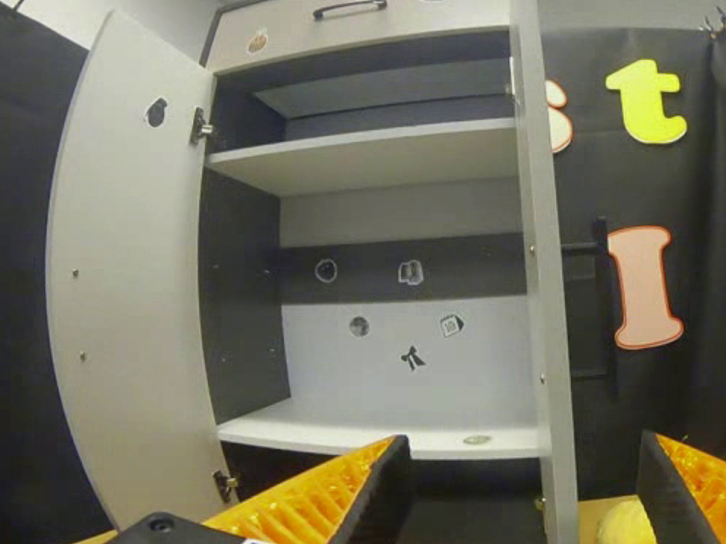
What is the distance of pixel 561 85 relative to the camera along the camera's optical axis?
1033 mm

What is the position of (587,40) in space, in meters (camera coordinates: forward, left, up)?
(1.035, -0.569, 0.736)

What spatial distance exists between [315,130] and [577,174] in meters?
0.609

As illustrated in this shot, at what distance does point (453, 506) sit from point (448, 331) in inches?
14.36

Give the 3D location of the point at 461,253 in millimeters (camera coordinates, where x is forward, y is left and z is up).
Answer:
(769, -164, 34)

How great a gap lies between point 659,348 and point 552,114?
0.703m

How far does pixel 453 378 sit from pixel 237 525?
2.329 feet

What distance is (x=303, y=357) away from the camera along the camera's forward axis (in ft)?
2.804

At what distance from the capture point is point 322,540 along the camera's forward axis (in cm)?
9.2

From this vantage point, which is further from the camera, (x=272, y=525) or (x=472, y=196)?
(x=472, y=196)

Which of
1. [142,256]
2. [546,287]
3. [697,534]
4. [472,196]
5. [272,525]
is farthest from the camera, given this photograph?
[472,196]

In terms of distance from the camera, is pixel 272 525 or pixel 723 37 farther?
pixel 723 37

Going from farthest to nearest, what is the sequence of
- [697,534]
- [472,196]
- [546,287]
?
[472,196] → [546,287] → [697,534]

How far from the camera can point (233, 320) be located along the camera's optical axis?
721 mm

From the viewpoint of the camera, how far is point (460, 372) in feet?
2.503

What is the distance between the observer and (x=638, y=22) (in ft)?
3.310

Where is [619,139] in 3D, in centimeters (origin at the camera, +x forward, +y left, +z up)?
(96.4, -60.4, 36.9)

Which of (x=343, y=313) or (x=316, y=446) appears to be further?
(x=343, y=313)

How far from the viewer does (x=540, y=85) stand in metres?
0.260

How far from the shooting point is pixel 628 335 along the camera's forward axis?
3.006ft

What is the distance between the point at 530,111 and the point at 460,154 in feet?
1.055

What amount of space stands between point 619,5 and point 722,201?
2.282 feet

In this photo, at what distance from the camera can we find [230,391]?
0.687m
